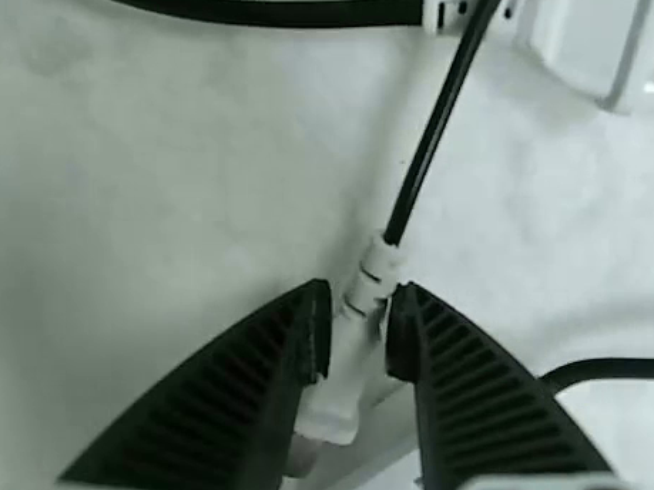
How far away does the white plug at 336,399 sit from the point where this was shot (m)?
0.130 meters

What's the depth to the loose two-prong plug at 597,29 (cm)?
10.0 centimeters

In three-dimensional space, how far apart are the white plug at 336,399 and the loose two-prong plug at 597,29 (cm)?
8.4 centimeters

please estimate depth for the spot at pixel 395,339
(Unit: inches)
4.7 inches

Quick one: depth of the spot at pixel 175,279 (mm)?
139 millimeters

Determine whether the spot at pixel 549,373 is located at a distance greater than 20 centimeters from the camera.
no

